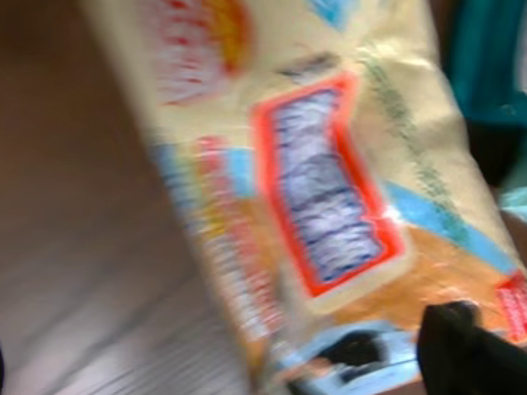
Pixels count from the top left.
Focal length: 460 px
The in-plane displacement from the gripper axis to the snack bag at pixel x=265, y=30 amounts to 22mm right and 56mm up.
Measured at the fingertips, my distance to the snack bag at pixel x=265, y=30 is 105mm.
